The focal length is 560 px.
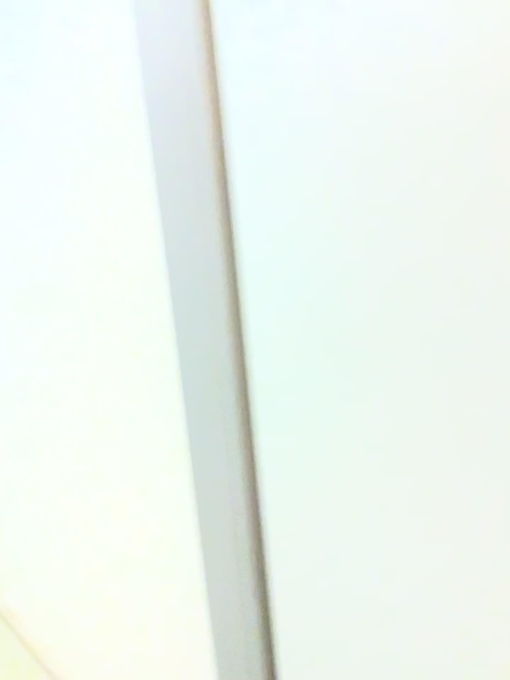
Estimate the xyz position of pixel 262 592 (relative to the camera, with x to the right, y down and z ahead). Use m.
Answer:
(0.01, 0.33, 0.72)

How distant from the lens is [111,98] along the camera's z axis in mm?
874

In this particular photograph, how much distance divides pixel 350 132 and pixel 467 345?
0.58ft

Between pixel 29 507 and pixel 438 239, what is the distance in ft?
5.11

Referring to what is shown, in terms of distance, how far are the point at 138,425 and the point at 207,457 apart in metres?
0.31

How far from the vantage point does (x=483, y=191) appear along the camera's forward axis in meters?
0.26

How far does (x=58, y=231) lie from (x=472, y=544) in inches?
38.0

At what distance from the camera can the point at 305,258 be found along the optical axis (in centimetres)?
47

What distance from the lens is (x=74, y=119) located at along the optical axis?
3.17 feet

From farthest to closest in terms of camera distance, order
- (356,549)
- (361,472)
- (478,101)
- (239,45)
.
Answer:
(239,45), (356,549), (361,472), (478,101)

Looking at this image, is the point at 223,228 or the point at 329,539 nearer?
the point at 329,539

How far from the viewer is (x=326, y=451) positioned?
19.3 inches

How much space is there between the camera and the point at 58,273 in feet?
3.68

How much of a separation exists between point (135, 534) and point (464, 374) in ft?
3.27

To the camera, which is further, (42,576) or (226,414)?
(42,576)

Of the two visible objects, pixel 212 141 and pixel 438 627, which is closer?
pixel 438 627

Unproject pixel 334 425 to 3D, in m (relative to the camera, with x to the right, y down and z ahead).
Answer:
(0.07, 0.08, 0.47)

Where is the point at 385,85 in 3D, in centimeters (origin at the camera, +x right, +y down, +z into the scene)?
(8, -15, 34)

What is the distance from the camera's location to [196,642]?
110 cm

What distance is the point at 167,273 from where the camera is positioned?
75 centimetres

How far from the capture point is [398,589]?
41 cm

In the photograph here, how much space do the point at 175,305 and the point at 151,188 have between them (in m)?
0.16

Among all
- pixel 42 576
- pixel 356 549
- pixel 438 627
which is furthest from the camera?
pixel 42 576
